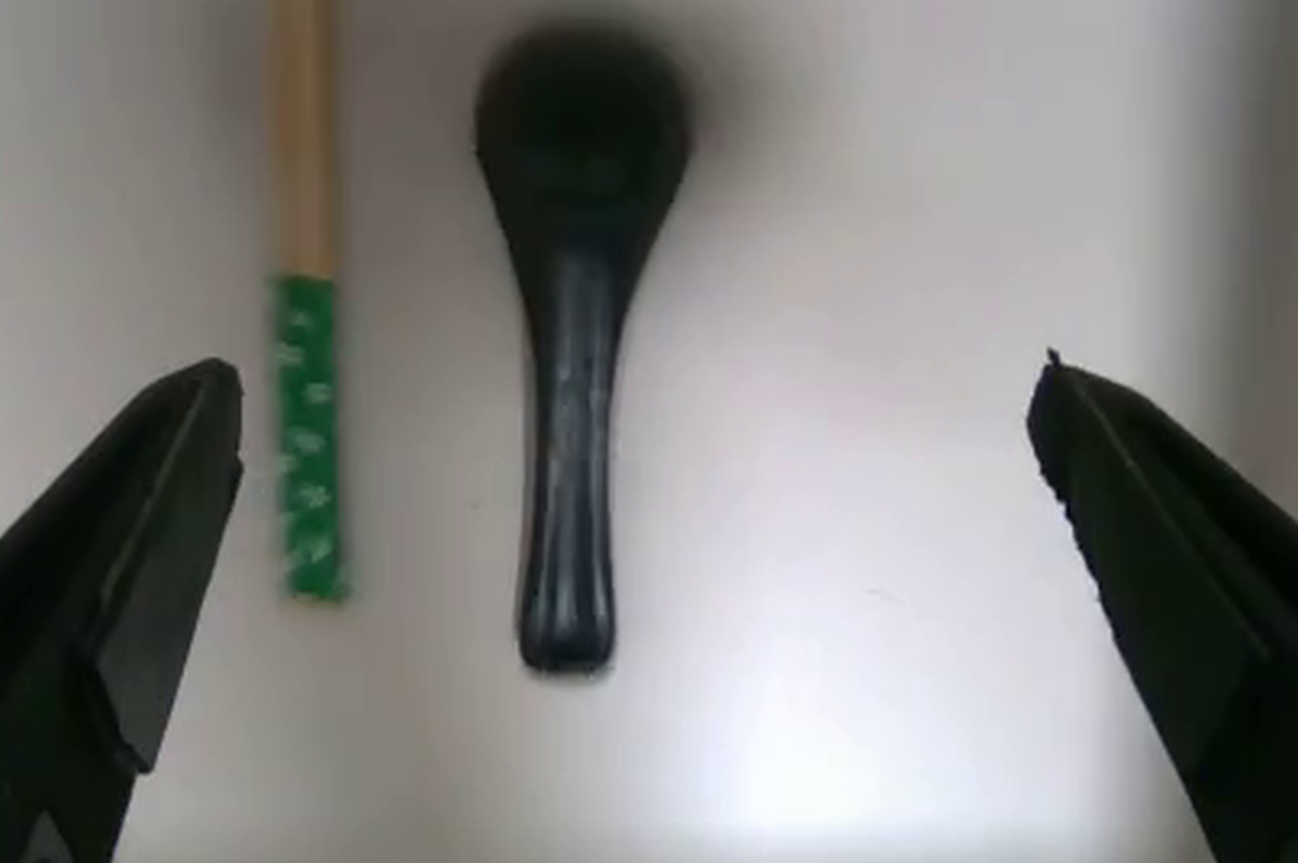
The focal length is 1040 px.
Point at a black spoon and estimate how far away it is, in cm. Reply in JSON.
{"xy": [571, 362], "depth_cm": 22.1}
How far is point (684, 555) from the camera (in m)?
0.255
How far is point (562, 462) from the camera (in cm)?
22.9
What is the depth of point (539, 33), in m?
0.224
